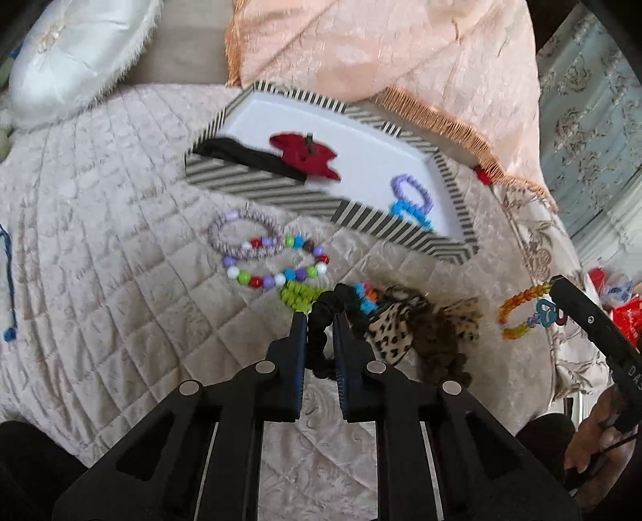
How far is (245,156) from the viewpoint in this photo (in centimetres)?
19.8

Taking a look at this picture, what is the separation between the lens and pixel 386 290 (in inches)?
7.53

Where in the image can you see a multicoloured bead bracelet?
[277,261]

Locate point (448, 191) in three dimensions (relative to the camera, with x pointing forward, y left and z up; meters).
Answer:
(0.329, -0.199, 0.108)

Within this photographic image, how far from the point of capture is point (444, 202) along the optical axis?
331 millimetres

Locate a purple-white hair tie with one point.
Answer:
[244,237]

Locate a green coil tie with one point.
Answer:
[299,296]

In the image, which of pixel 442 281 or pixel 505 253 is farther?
pixel 505 253

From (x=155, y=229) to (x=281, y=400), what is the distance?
0.18 metres

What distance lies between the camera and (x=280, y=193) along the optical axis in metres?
0.21

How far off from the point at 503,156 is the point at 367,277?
60.4 centimetres

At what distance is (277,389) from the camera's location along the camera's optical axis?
7.3cm

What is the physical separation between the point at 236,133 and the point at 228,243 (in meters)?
0.16

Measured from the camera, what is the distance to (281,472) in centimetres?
11.7

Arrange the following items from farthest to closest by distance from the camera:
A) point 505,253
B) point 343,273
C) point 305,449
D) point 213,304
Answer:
point 505,253, point 343,273, point 213,304, point 305,449

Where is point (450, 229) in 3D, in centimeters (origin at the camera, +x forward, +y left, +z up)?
(30.5, -18.3, 4.7)

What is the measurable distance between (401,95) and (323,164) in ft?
0.98

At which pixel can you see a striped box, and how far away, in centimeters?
[257, 186], 20.5 centimeters

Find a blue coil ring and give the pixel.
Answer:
(410, 211)

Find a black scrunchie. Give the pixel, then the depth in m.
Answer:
(321, 336), 0.121 m

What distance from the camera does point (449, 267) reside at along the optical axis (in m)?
0.27

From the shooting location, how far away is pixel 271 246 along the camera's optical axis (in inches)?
7.79

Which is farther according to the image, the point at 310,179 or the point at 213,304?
the point at 310,179
